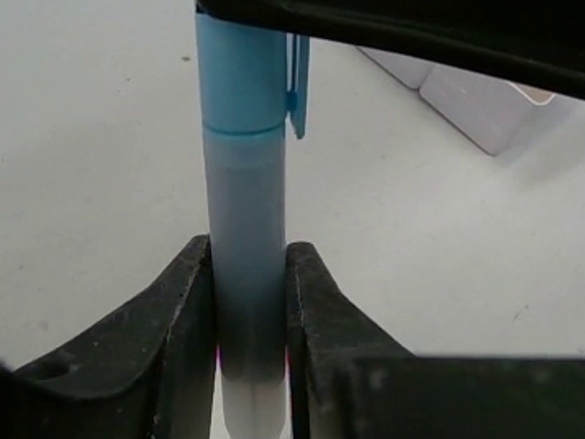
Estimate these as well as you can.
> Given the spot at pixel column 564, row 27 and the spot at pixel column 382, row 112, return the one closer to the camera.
the spot at pixel column 564, row 27
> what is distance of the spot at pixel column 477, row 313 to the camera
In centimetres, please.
roughly 46.6 cm
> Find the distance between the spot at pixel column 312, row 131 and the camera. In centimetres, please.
roughly 51.8 cm
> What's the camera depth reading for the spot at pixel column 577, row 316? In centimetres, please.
roughly 49.1 cm
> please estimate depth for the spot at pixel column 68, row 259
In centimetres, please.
roughly 39.7 cm
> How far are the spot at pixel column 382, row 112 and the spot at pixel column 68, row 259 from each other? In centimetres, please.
roughly 29.4 cm
